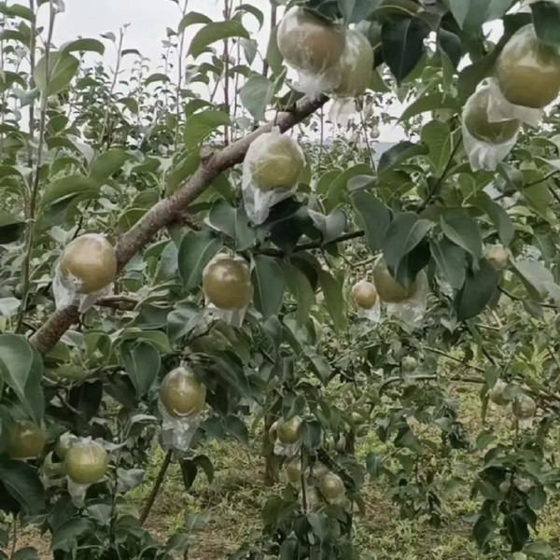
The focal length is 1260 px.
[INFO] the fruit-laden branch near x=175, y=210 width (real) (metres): 0.04
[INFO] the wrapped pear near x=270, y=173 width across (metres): 0.08
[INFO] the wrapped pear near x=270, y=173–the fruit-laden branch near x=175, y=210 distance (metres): 0.23
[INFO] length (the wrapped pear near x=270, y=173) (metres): 0.13
